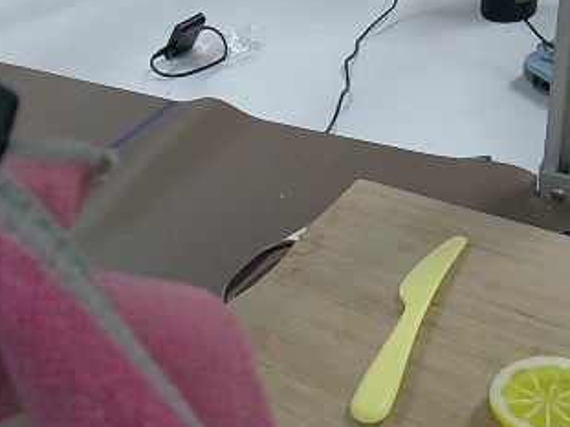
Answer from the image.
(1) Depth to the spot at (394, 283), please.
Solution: around 54.2 cm
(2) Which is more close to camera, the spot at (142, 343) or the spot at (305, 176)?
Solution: the spot at (142, 343)
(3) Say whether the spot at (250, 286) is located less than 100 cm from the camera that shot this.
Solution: yes
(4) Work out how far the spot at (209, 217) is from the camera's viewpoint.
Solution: around 65.5 cm
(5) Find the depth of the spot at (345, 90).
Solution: around 103.6 cm
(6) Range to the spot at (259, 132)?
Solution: around 75.4 cm
